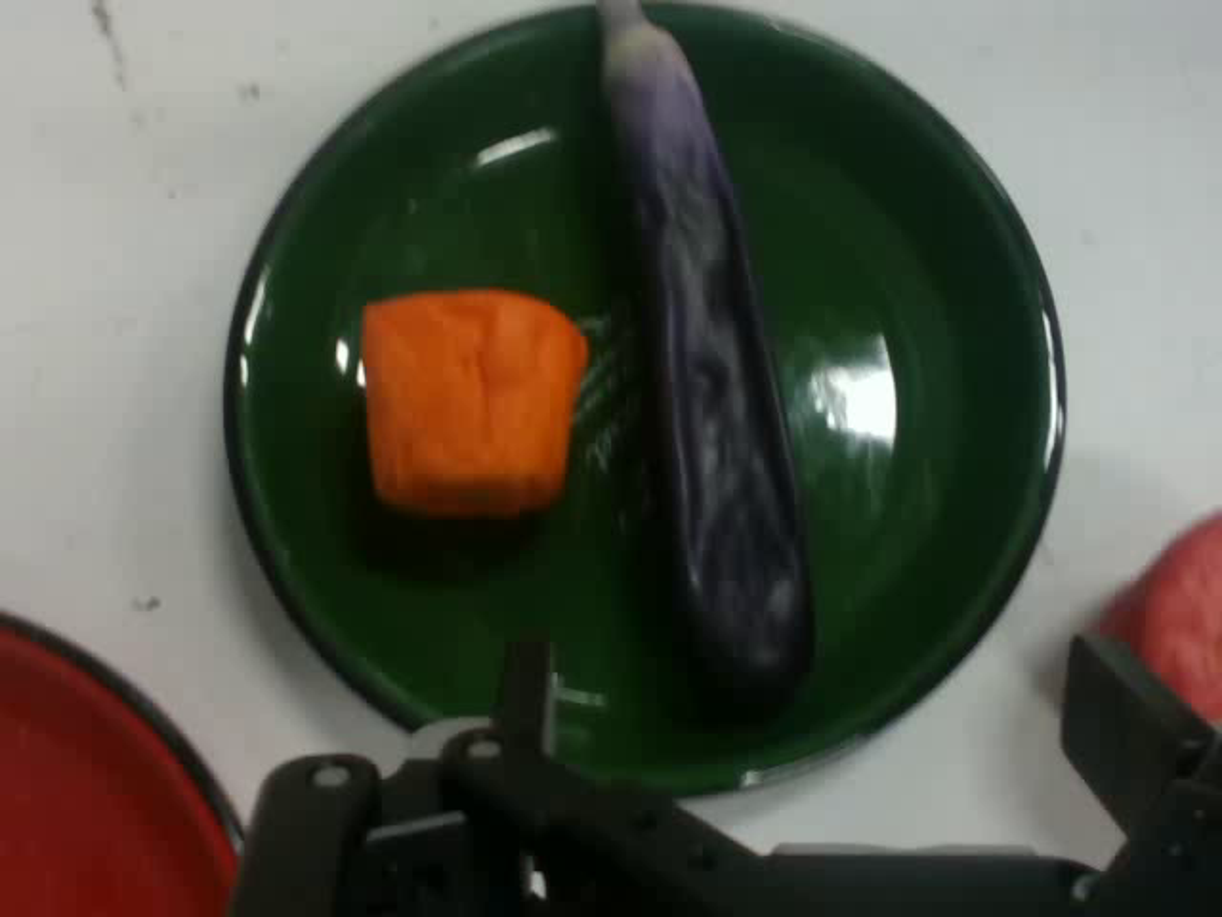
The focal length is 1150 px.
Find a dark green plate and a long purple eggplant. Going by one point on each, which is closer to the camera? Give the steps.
Dark green plate: pixel (472, 176), depth ≈ 34.2 cm
Long purple eggplant: pixel (728, 467), depth ≈ 28.9 cm
Compare the depths: 28.9 < 34.2
Answer: long purple eggplant
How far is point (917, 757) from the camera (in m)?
0.311
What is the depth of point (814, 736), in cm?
28.7
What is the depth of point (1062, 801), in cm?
30.8
